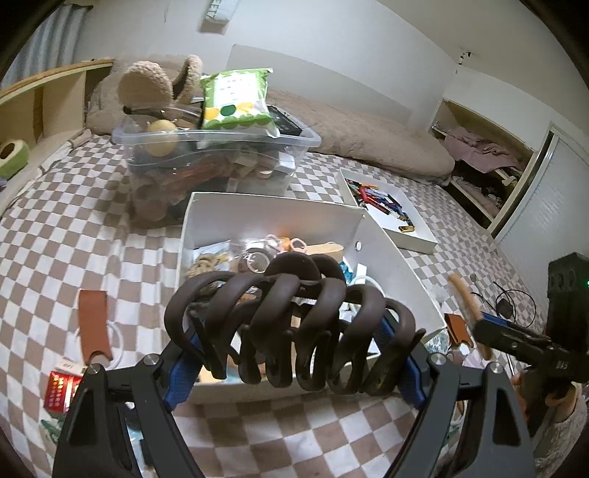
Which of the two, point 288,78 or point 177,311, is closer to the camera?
point 177,311

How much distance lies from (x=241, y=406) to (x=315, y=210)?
31.8 cm

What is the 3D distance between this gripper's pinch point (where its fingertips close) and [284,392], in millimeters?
139

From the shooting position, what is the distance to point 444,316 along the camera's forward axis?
1.316ft

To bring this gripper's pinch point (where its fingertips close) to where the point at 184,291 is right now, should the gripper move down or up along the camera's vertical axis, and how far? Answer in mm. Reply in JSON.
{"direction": "up", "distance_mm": 20}

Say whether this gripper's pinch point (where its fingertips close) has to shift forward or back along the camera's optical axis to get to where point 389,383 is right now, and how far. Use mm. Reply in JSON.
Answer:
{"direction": "back", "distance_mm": 54}

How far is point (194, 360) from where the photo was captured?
3.17 inches

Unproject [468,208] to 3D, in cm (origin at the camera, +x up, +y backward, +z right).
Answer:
(28.2, -112.1, 113.8)

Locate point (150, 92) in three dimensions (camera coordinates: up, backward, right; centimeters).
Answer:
(23.2, -21.8, -20.7)

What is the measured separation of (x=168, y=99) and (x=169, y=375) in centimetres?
36.0

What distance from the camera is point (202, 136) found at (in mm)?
281

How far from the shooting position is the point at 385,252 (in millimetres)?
359

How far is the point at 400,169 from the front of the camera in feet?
3.343

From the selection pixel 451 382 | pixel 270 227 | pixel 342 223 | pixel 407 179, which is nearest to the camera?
pixel 451 382

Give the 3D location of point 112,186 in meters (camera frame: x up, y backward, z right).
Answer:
(0.157, -0.395, -0.429)

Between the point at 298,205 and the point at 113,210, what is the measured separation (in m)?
0.383

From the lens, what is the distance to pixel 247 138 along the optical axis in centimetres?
31.8

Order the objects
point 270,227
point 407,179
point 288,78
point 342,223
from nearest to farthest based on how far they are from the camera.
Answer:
point 270,227
point 342,223
point 288,78
point 407,179

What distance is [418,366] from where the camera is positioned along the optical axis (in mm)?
65

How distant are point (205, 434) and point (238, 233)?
30.2cm

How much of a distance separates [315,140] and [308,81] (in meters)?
0.871

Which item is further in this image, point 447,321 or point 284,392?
point 447,321

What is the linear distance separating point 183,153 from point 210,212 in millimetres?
109

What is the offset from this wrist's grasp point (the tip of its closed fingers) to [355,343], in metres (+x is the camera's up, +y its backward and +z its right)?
(0.003, 0.060, 0.022)

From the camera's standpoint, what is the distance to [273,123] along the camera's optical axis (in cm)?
31.5

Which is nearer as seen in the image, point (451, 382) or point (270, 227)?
point (451, 382)

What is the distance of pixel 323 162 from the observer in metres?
0.850
